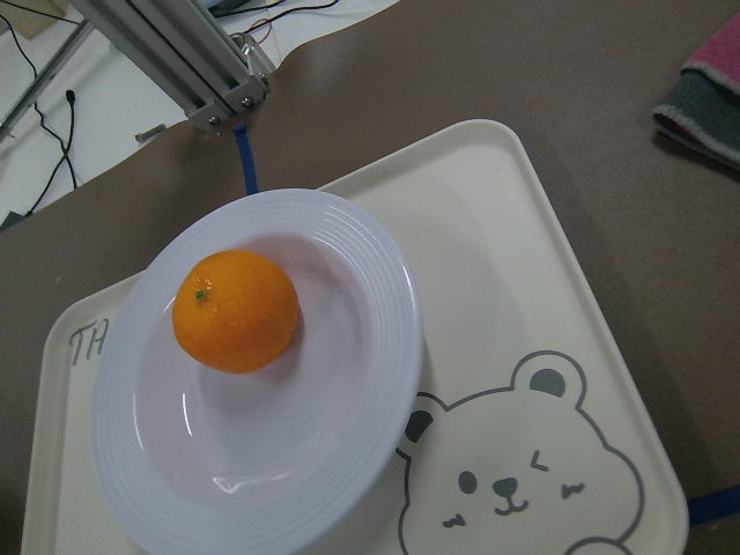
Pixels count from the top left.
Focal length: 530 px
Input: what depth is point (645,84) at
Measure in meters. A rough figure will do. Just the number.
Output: 0.31
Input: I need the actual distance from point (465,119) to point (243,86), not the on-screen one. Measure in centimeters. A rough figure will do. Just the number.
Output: 19
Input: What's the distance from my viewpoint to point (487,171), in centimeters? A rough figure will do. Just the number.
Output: 33
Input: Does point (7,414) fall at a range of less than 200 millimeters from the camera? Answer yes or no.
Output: no
